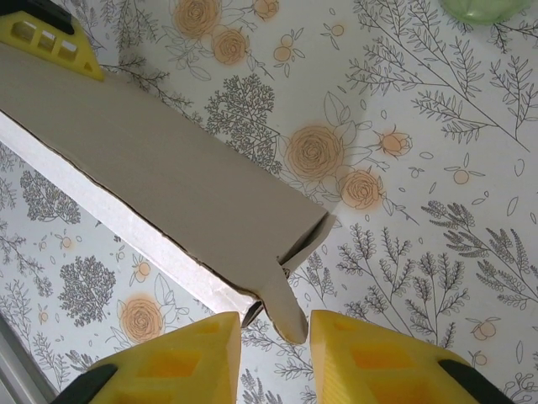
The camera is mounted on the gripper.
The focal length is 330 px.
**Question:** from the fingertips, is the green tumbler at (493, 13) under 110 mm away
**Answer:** no

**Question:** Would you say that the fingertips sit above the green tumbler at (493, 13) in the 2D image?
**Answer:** No.

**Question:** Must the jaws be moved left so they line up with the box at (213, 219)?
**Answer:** yes

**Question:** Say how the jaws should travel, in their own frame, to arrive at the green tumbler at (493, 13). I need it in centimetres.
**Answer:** Move the gripper 13.0 cm right, 9.1 cm up and 14.8 cm forward.

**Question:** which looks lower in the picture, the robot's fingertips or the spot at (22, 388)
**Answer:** In the picture, the spot at (22, 388) appears lower than the robot's fingertips.

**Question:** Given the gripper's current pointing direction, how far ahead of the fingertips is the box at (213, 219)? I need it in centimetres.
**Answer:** Around 3.5 cm forward.

